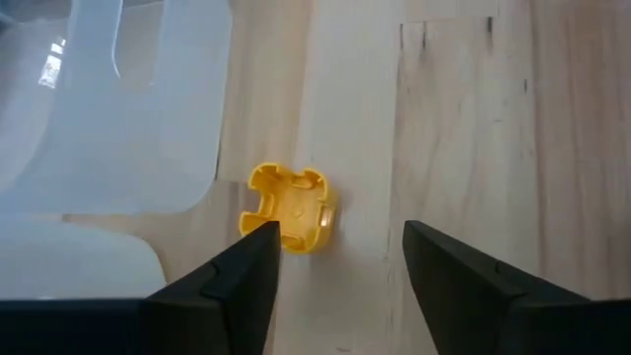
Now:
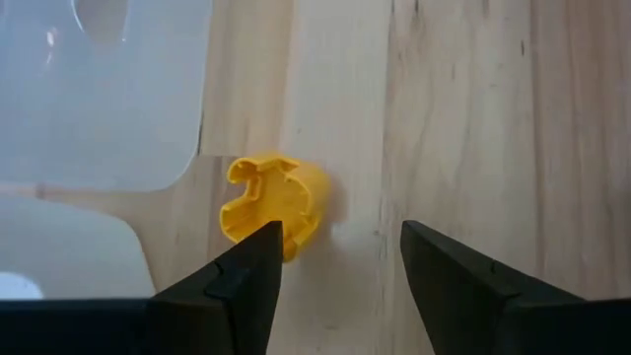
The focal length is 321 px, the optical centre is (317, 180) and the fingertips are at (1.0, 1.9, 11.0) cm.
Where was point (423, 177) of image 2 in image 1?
[431, 204]
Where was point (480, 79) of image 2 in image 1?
[485, 114]
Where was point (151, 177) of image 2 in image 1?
[171, 200]
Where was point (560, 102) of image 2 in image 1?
[562, 138]
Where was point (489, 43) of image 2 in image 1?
[493, 80]
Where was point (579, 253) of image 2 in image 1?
[580, 276]
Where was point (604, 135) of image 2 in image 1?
[605, 171]
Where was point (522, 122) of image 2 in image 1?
[525, 156]
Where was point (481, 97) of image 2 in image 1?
[486, 131]
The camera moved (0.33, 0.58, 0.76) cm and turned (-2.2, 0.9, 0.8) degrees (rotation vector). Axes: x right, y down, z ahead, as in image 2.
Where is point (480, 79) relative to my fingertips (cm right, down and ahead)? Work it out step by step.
Match in image 1: (485, 114)
Lens distortion: small
Without the rotation = (485, 114) rotated by (2.2, -0.9, -0.8) degrees = (479, 99)
Shift in y = 99 − 79 = 20 px
Pixels from centre = 99 − 180 = -81 px
Depth = (focal length × move down − pixels from centre × move ahead) / shift = (321 × 0.58 − (-81) × 0.76) / 20 = (186.18 − (-61.56)) / 20 = 247.74 / 20 = 12.4 cm
Right of the camera = (x − centre x) × depth / focal length = (480 − 317) × 12.4 / 321 = 6.3 cm
Down from the camera = (y − centre y) × depth / focal length = (79 − 180) × 12.4 / 321 = -3.9 cm
Offset = (right, down, depth) − fingertips = (6.3, -3.9, 12.4) − (1.0, 1.9, 11.0) = (5.3, -5.8, 1.4) cm
Would closing now pinch that exact spot? no
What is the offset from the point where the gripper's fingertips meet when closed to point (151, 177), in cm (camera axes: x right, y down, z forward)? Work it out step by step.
Match in image 1: (171, 200)
Lens distortion: small
Without the rotation = (171, 200) rotated by (2.2, -0.9, -0.8) degrees = (165, 190)
Shift in x = 165 − 151 = 14 px
Pixels from centre = 165 − 317 = -152 px
Depth = (focal length × move right − pixels from centre × move ahead) / shift = (321 × 0.33 − (-152) × 0.76) / 14 = (105.93 − (-115.52)) / 14 = 221.45 / 14 = 15.8 cm
Right of the camera = (x − centre x) × depth / focal length = (151 − 317) × 15.8 / 321 = -8.2 cm
Down from the camera = (y − centre y) × depth / focal length = (177 − 180) × 15.8 / 321 = -0.1 cm
Offset = (right, down, depth) − fingertips = (-8.2, -0.1, 15.8) − (1.0, 1.9, 11.0) = (-9.2, -2.0, 4.8) cm
Would closing now pinch that exact spot? no
